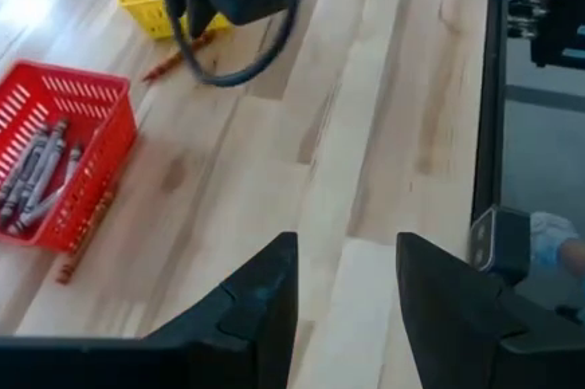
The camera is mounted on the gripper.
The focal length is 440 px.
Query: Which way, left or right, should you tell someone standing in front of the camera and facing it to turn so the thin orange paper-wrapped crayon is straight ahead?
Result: Right
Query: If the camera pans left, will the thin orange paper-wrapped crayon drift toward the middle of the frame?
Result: Yes
